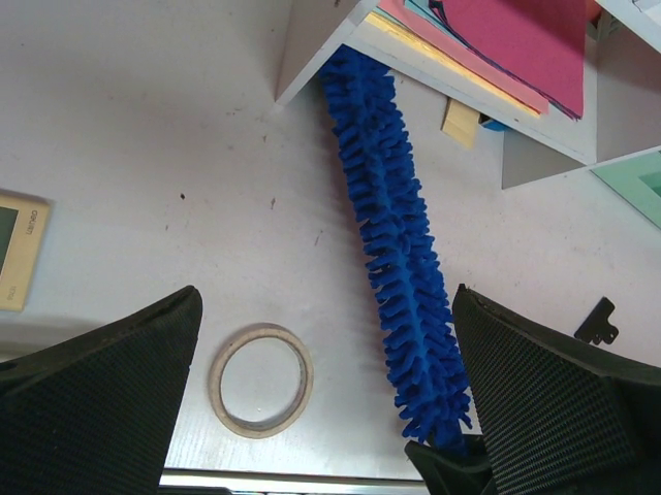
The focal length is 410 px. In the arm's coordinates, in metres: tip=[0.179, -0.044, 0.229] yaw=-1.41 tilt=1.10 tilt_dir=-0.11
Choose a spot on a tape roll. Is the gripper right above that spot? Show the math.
Tape roll: pixel (272, 427)
Going straight down, the gripper lands at: (204, 303)
Gap right in the image ≈ 0.061 m
Gap up in the image ≈ -0.106 m
Image right, in the arm's axes = (cos(yaw), sin(yaw)) = (cos(-1.41), sin(-1.41)) = (0.160, -0.987)
Image up, in the arm's axes = (-sin(yaw), cos(yaw)) = (0.987, 0.160)
Move = gap right × image right + gap up × image up = 0.061 × (0.160, -0.987) + (-0.106) × (0.987, 0.160) = (-0.095, -0.077) m
New position = tip + move = (0.179, -0.044) + (-0.095, -0.077) = (0.084, -0.121) m
Length of the move = √((-0.095)² + (-0.077)²) = 0.122 m
Lined up (within 0.02 m)? 0.122 ≥ 0.02, so no
